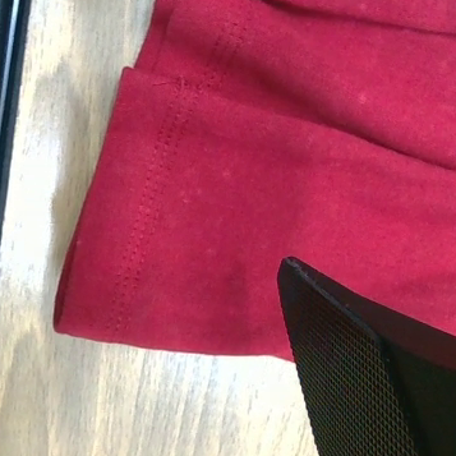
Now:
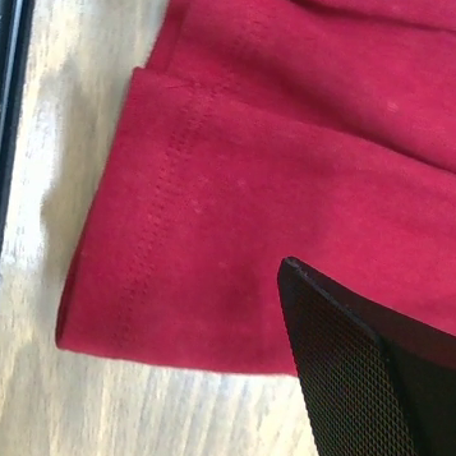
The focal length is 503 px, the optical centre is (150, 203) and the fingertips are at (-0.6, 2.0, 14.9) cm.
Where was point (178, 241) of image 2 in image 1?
[168, 230]
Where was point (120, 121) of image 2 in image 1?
[111, 118]
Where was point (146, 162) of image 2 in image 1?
[136, 156]
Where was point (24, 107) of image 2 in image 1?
[21, 108]
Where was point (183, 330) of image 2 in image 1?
[175, 314]
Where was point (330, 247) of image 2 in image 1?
[310, 232]
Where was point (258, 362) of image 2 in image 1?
[247, 344]
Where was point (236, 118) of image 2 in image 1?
[220, 112]
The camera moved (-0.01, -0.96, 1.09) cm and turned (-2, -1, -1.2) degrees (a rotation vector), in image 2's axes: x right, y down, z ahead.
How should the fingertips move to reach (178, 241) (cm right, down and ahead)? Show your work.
Same point in image 1: (168, 230)
Lens distortion: small
Corrected for the turn = (168, 230) rotated by (2, 1, 1.2) degrees = (176, 213)
Shift in y = 213 - 241 = -28 px
Pixels from centre = 213 - 203 = 10 px
Depth = (focal length · move down - pixels from centre · move ahead) / shift = (503 · (-0.96) - 10 · 1.09) / (-28) = (-482.88 - 10.9) / (-28) = -493.78 / (-28) = 17.6 cm
Right of the camera = (x - centre x) · depth / focal length = (178 - 150) · 17.6 / 503 = 1.0 cm
Down from the camera = (y - centre y) · depth / focal length = (241 - 203) · 17.6 / 503 = 1.3 cm
Offset = (right, down, depth) - fingertips = (1.0, 1.3, 17.6) - (-0.6, 2.0, 14.9) = (1.6, -0.7, 2.7) cm
Between the fingers? no
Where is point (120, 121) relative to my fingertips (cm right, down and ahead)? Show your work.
Same point in image 1: (111, 118)
Lens distortion: small
Corrected for the turn = (111, 118) rotated by (2, 1, 1.2) degrees = (122, 99)
Shift in y = 99 - 121 = -22 px
Pixels from centre = 99 - 203 = -104 px
Depth = (focal length · move down - pixels from centre · move ahead) / shift = (503 · (-0.96) - (-104) · 1.09) / (-22) = (-482.88 - (-113.36)) / (-22) = -369.52 / (-22) = 16.8 cm
Right of the camera = (x - centre x) · depth / focal length = (120 - 150) · 16.8 / 503 = -1.0 cm
Down from the camera = (y - centre y) · depth / focal length = (121 - 203) · 16.8 / 503 = -2.7 cm
Offset = (right, down, depth) - fingertips = (-1.0, -2.7, 16.8) - (-0.6, 2.0, 14.9) = (-0.4, -4.7, 1.9) cm
Between the fingers? no
